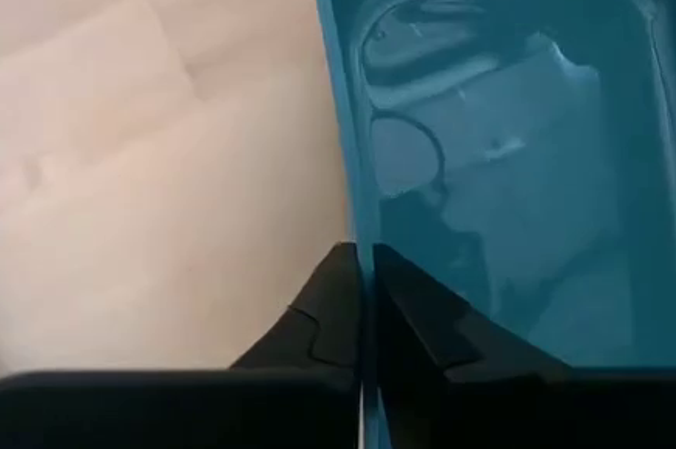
<question>From the tips of the fingers, how far is it to the dark teal plastic bin near (569, 44)? Use centimetres. Round it.</question>
<answer>11 cm</answer>
